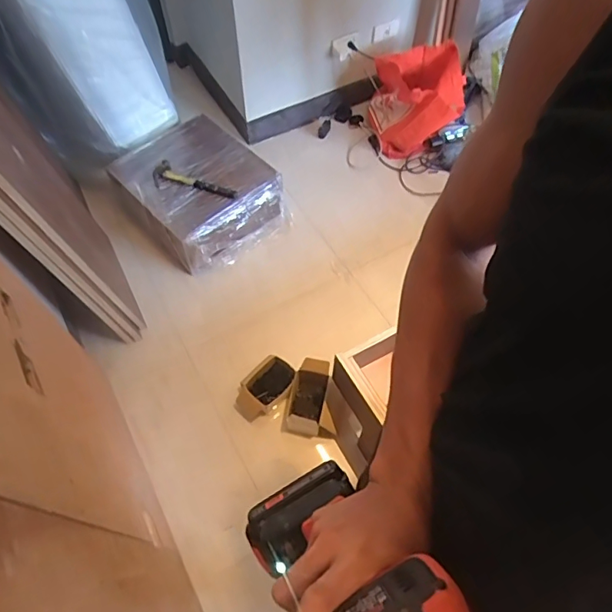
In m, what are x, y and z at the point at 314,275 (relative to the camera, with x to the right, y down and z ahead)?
(0.030, -0.113, 1.816)

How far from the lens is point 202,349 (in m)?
1.632

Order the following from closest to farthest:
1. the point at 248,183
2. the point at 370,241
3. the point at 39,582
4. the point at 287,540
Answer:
the point at 287,540 → the point at 39,582 → the point at 248,183 → the point at 370,241

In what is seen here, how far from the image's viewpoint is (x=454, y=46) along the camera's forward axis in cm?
164.3

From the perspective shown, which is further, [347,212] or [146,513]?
[347,212]

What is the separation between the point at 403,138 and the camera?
1795 mm

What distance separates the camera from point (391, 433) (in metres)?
0.438

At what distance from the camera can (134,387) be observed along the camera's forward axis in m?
1.513

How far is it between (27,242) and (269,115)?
1102 millimetres

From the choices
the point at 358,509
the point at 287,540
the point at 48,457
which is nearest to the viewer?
the point at 358,509

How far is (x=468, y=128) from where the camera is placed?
6.157 ft

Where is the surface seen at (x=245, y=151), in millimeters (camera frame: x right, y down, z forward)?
(-209, -536, 1693)

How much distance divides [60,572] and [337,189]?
1.535 meters

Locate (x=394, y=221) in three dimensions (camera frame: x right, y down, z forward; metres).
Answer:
(0.345, -0.330, 1.900)

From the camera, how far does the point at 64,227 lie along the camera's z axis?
1397mm

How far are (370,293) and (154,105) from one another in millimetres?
975

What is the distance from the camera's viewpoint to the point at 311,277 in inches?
71.17

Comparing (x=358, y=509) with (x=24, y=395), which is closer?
(x=358, y=509)

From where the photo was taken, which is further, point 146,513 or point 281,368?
point 281,368

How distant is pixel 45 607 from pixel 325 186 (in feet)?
5.142

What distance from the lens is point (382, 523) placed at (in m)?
0.373

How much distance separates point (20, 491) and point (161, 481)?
87.7 cm

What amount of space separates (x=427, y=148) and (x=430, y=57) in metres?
0.307
